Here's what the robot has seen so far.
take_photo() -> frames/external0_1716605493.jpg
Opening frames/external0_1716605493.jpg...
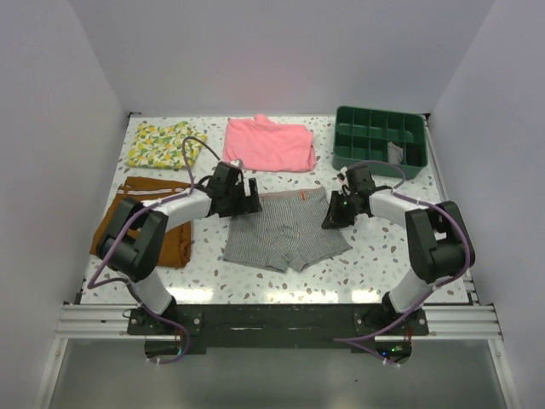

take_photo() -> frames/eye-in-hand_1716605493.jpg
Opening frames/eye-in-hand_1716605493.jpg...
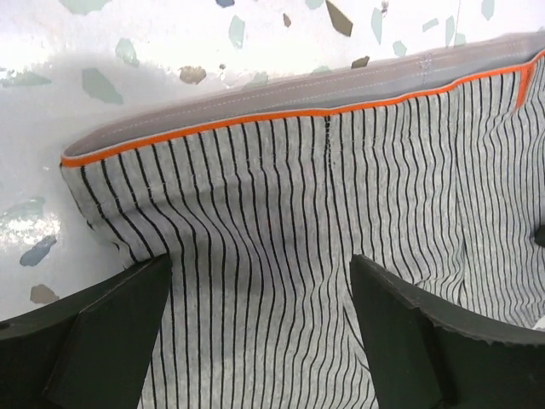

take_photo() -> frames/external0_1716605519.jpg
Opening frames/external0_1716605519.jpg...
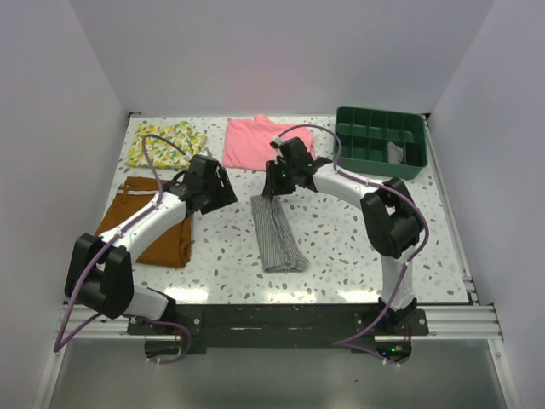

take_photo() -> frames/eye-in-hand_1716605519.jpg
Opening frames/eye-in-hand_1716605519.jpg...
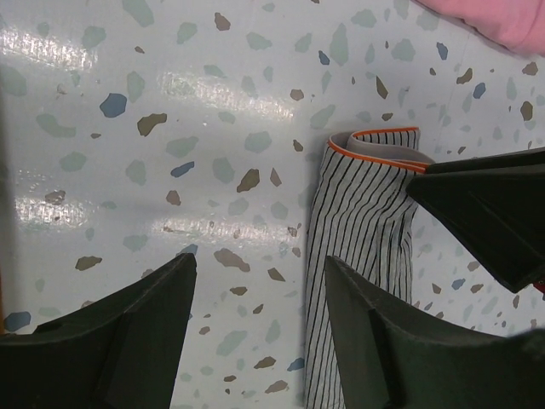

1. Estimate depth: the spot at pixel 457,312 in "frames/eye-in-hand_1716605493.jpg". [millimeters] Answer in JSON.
{"result_mm": 84}
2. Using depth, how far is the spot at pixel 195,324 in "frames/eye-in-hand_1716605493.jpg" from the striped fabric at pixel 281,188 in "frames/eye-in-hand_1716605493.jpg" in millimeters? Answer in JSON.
{"result_mm": 77}
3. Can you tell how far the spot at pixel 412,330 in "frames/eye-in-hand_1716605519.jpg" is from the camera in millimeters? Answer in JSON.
{"result_mm": 69}
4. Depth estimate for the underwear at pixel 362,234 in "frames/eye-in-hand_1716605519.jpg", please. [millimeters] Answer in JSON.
{"result_mm": 257}
